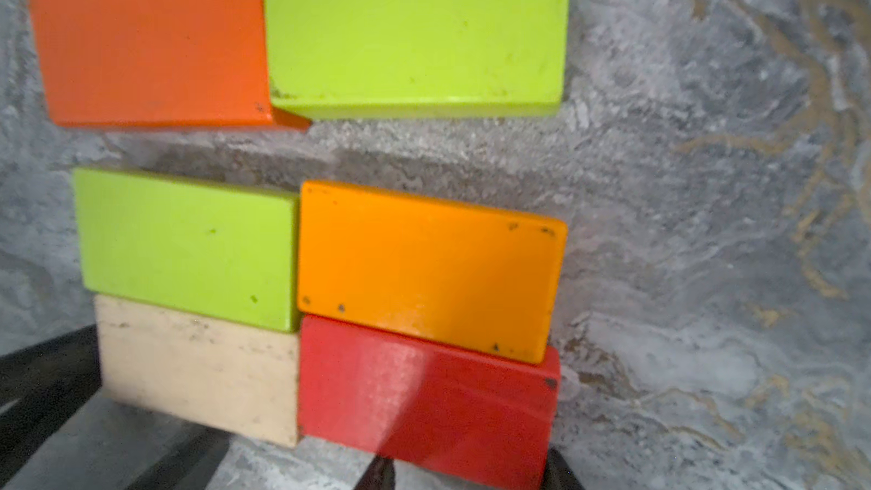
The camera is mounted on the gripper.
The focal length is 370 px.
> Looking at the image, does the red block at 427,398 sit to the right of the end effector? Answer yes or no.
No
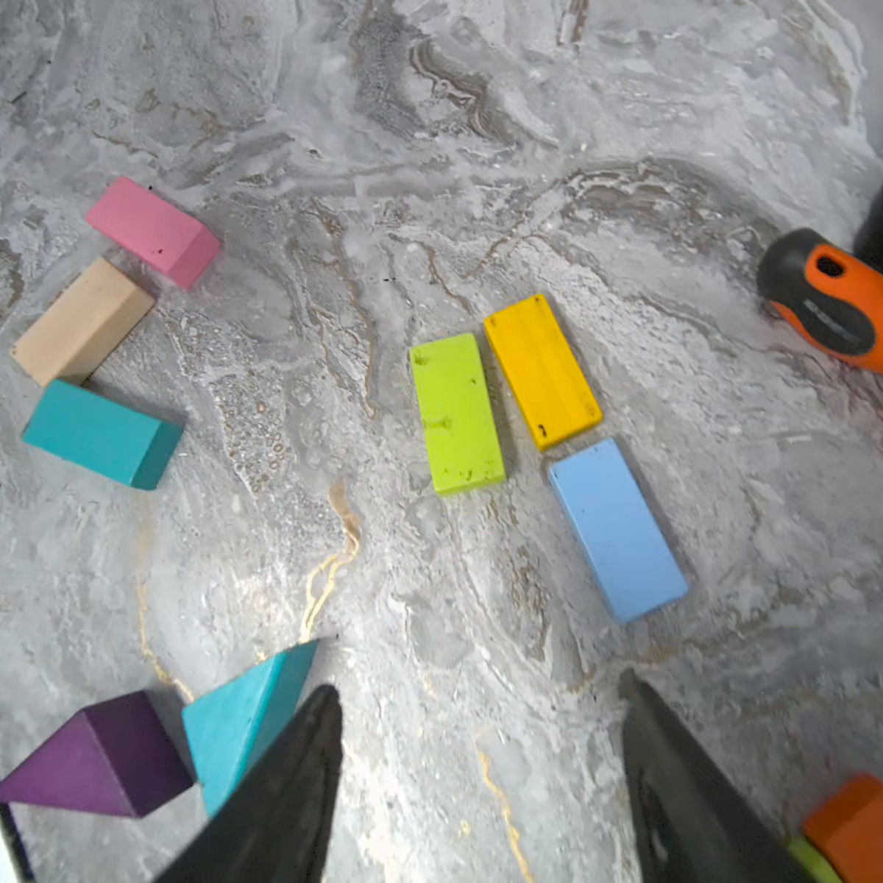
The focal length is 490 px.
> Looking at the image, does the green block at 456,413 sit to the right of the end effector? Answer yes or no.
No
